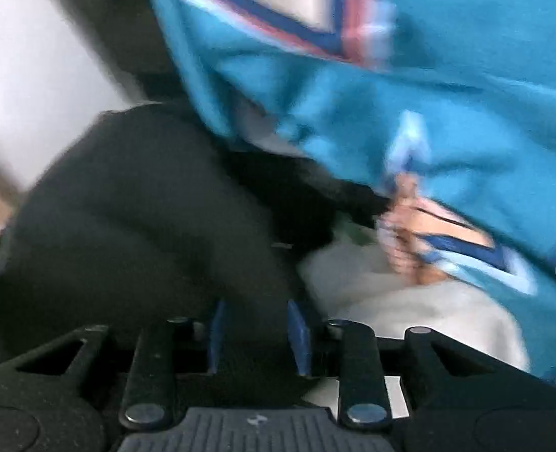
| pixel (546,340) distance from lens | 5.5 in |
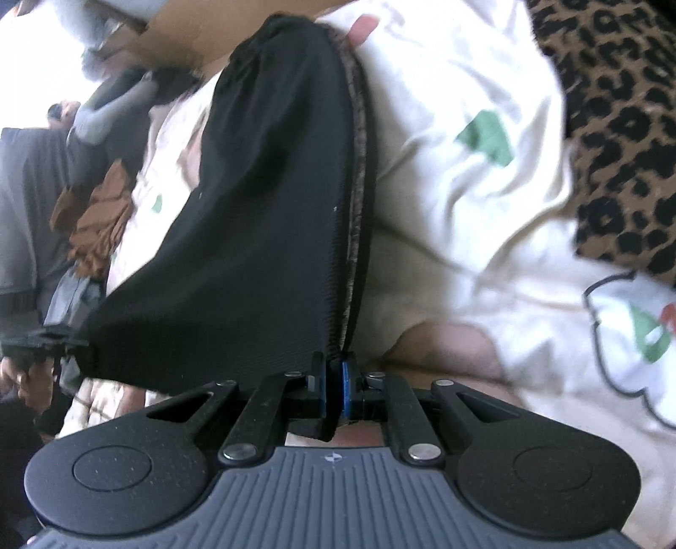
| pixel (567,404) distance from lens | 5.6 in |
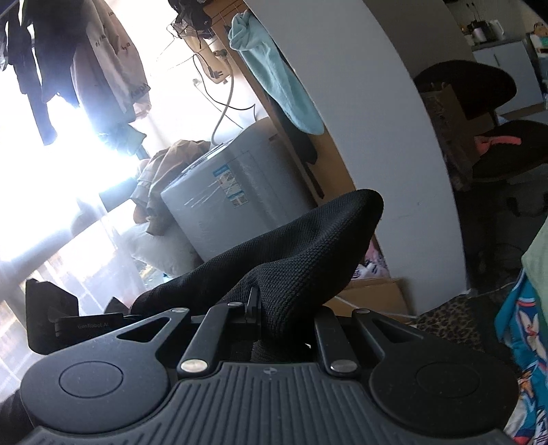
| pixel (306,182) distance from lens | 38.1 in |
